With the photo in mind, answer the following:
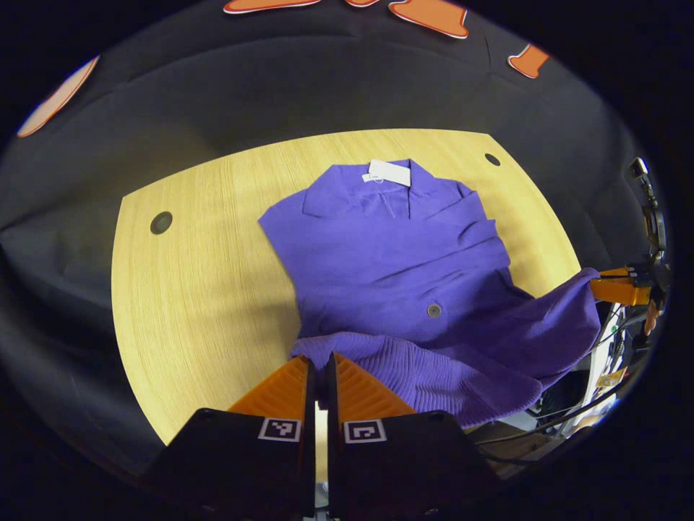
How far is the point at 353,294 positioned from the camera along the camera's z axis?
13.35 inches

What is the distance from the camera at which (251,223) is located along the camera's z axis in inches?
15.42

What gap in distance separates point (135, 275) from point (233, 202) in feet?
0.889

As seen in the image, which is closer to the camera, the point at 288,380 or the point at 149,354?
the point at 288,380

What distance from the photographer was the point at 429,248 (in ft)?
1.276

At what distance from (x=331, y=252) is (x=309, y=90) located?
36.0cm

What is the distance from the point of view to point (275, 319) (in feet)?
1.083

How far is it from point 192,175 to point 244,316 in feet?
1.315

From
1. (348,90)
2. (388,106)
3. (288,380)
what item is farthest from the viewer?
(388,106)

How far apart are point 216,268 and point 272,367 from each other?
209mm

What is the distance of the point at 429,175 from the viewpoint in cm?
48.1

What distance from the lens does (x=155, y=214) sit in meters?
0.375

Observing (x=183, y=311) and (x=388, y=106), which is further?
(x=388, y=106)

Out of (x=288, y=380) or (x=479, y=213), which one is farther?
(x=479, y=213)

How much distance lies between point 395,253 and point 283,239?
0.617 feet

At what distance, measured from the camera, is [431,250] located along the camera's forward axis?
1.271 ft

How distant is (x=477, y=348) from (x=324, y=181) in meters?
0.436

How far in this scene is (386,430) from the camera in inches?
2.41

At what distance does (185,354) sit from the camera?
0.925ft

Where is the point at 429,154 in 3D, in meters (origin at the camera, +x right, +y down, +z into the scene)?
(0.231, -0.324, 0.540)

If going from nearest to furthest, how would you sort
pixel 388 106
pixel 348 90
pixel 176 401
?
pixel 176 401 → pixel 348 90 → pixel 388 106

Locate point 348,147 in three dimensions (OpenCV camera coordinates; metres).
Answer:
(0.009, -0.315, 0.507)

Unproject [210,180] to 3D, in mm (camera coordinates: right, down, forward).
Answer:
(-301, -207, 423)
